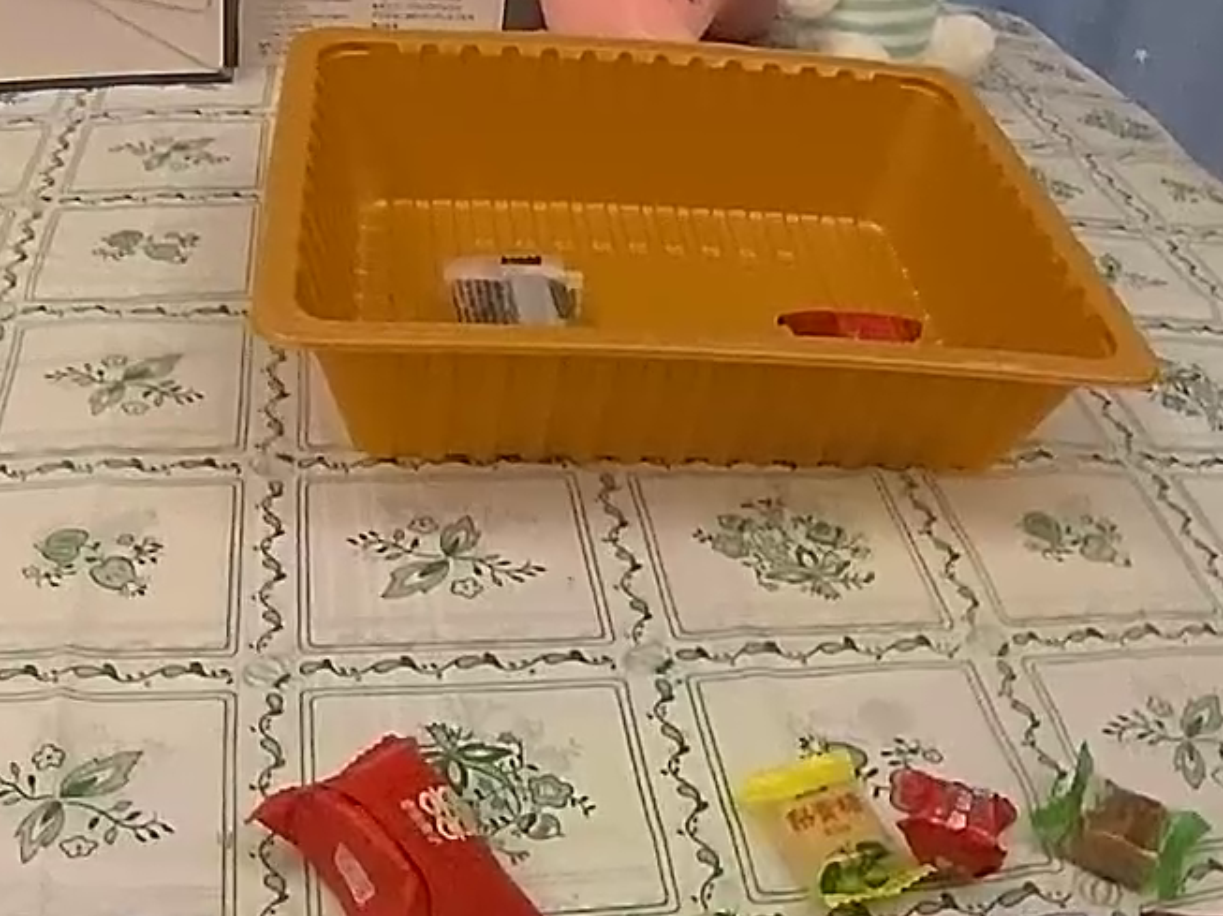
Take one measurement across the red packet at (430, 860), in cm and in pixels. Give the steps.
Physical size ≈ 3.3 cm
Opposite edges: (347, 914), (476, 831)
Size in the image = √((476 - 347)² + (914 - 831)²) = 153 px
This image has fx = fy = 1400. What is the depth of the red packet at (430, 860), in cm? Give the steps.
Depth = focal length × physical size / size in the image = 1400 × 3.3 / 153 = 30.2 cm
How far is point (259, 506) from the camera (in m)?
0.40
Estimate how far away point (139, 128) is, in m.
0.56
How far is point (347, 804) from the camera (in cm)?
29.1
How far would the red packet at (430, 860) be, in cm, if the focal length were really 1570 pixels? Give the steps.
Depth = focal length × physical size / size in the image = 1570 × 3.3 / 153 = 33.9 cm
